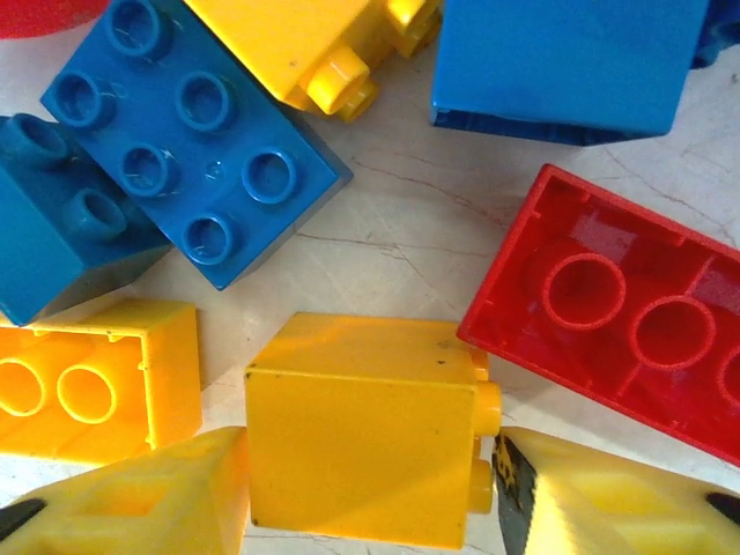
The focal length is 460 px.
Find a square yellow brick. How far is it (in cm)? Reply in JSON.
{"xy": [312, 51], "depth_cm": 6.2}
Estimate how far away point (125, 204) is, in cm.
8.8
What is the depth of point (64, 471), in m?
0.125
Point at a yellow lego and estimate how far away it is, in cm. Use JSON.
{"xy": [368, 409], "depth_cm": 7.4}
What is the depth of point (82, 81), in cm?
7.9
